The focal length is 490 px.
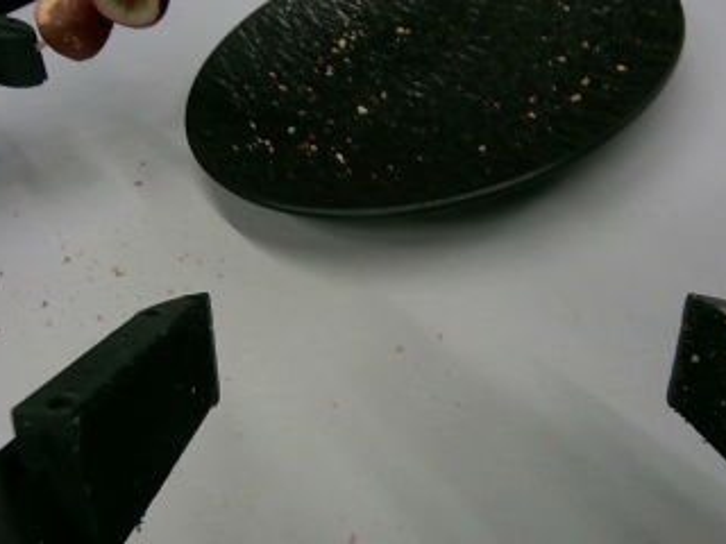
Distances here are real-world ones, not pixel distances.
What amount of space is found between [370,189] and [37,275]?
0.15 metres

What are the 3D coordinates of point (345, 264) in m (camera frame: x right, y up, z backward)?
(-0.006, 0.003, -0.175)

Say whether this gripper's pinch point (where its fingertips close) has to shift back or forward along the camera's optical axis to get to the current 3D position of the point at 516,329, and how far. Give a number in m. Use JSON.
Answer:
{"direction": "forward", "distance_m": 0.031}

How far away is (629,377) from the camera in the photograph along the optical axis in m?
0.12

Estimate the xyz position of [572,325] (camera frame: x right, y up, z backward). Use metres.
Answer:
(0.061, -0.015, -0.138)

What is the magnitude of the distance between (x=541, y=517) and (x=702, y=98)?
16.5 centimetres

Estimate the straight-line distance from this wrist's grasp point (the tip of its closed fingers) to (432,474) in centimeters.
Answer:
4.7

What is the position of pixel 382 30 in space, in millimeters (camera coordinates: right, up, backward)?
(10, 120, -244)

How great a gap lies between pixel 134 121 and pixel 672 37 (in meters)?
0.26

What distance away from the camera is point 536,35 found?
20.7 cm

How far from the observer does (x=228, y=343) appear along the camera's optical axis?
0.17 m

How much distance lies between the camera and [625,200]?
0.522 feet

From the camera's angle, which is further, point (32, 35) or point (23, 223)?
point (23, 223)

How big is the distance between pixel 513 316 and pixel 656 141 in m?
0.09

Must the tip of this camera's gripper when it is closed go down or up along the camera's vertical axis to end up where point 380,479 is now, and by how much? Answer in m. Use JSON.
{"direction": "down", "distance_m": 0.048}

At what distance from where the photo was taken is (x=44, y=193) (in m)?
0.26

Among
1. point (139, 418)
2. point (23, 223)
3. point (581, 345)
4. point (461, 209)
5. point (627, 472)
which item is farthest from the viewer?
point (23, 223)

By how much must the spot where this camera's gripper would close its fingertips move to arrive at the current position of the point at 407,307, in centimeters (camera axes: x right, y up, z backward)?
(-0.2, -0.5, -4.6)

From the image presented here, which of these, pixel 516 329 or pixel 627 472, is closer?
pixel 627 472

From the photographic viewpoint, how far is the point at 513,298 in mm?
149

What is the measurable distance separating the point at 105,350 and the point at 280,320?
3.78 inches

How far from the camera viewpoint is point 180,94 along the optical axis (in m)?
0.28

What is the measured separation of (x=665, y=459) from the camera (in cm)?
11.2

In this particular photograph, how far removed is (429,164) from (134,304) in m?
0.12

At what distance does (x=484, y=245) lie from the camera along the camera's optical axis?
0.536 feet

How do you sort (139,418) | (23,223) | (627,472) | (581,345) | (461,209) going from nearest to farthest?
1. (139,418)
2. (627,472)
3. (581,345)
4. (461,209)
5. (23,223)

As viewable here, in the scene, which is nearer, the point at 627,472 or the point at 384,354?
the point at 627,472
